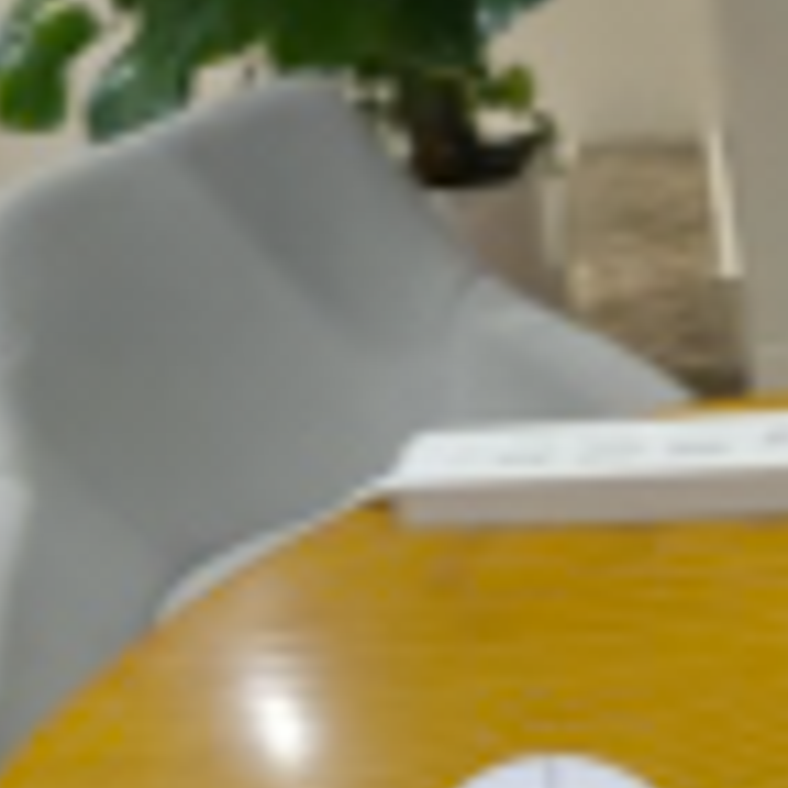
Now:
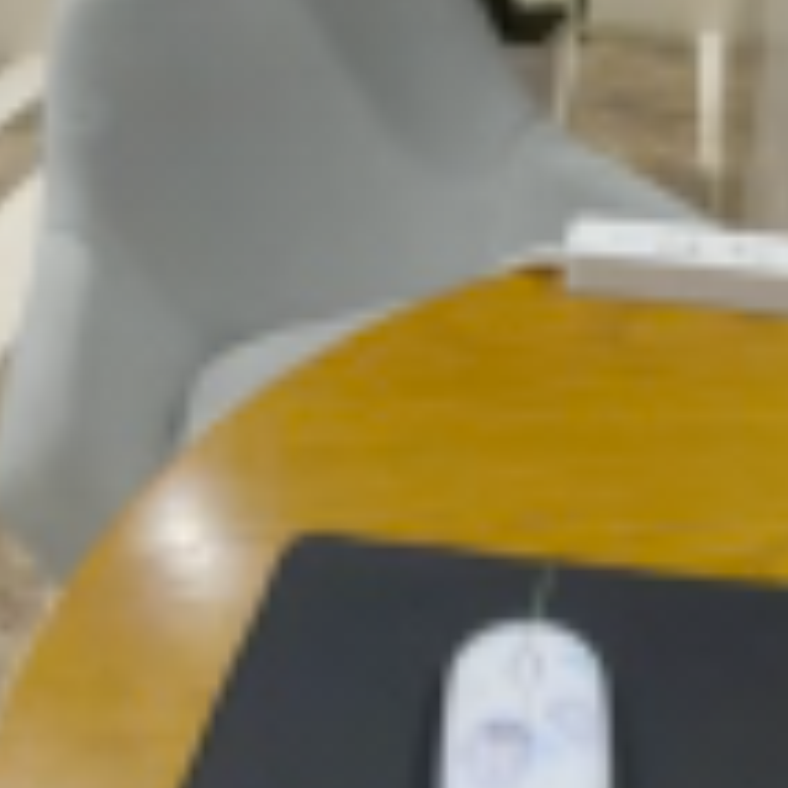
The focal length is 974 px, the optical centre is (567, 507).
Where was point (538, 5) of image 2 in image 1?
[508, 137]
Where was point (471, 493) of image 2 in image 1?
out of view
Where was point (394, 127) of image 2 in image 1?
[329, 312]
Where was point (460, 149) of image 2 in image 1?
[401, 325]
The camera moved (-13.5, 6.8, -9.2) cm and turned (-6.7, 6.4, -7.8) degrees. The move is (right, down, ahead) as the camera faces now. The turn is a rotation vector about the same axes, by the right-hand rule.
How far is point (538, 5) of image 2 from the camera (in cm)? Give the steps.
Same point in image 1: (508, 137)
Lens distortion: too large to triangulate
Depth: about 170.7 cm
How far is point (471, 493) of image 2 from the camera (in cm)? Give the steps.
Same point in image 1: out of view, so can't triangulate
Depth: about 46.0 cm
